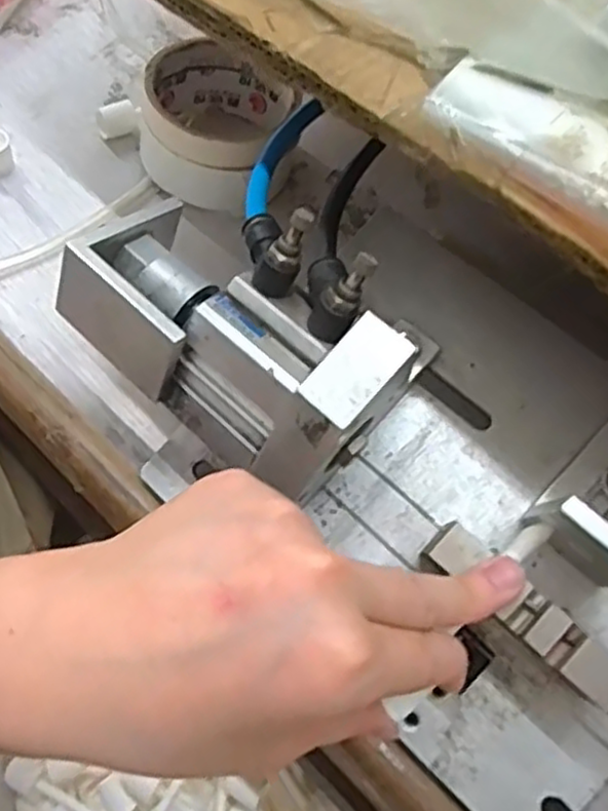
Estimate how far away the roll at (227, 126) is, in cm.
39.6
